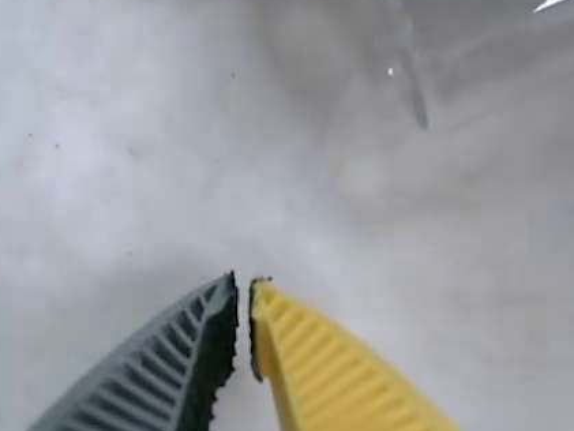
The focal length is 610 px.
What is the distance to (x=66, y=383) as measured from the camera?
0.500 ft

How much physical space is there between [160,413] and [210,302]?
0.032 m

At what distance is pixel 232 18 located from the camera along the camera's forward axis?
0.479 ft

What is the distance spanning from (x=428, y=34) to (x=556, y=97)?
0.032 meters

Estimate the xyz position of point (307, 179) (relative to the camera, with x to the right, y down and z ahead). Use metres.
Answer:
(0.005, -0.009, 0.144)

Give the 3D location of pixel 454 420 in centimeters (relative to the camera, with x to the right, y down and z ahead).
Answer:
(3.8, 4.6, 14.0)

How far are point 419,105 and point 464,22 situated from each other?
0.070 ft

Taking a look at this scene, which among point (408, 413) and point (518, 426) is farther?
point (518, 426)

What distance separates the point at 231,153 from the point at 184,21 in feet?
0.112

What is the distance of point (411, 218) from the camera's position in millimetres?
141

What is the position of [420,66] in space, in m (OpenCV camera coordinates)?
(0.031, -0.034, 0.140)

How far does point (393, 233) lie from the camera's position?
0.142m

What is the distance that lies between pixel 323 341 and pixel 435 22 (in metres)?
0.079

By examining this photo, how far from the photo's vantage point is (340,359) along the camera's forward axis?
0.103m

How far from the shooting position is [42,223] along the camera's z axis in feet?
0.500

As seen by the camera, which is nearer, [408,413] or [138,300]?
[408,413]

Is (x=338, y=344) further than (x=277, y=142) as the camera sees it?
No

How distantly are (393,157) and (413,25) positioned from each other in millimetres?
31

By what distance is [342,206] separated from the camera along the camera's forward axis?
14.3cm

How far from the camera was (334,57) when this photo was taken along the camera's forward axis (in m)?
0.143

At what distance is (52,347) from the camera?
0.152 meters
